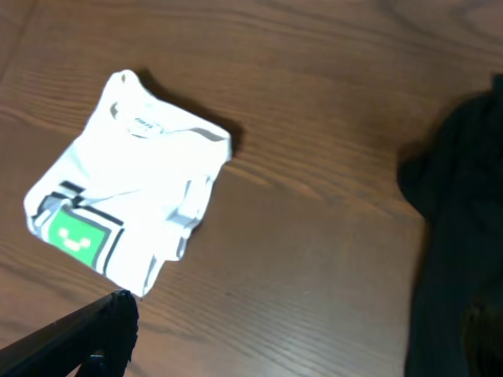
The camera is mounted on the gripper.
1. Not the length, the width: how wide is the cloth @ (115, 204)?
approx. 17.8cm
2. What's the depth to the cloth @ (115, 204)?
approx. 37.3cm
